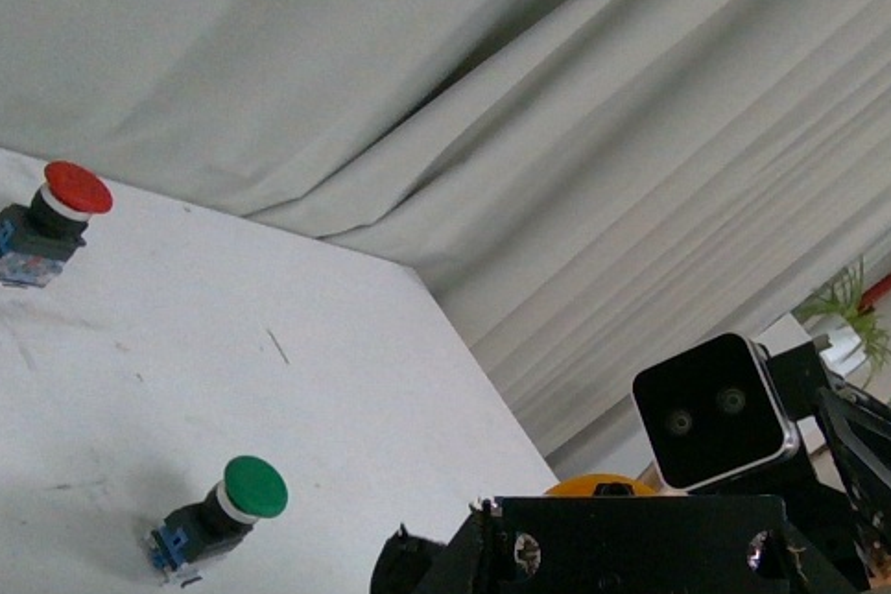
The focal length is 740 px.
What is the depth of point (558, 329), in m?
1.232
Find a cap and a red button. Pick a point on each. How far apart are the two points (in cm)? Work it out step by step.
Cap: pixel (255, 487), depth ≈ 38.7 cm
Red button: pixel (76, 187), depth ≈ 42.2 cm
Difference across the image ≈ 20.5 cm
Depth difference = 42.2 - 38.7 = 3.5 cm
Distance = √(difference across the image² + depth difference²) = √(20.5² + 3.5²) = 20.8 cm
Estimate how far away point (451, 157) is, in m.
0.801
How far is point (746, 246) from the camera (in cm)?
143.0
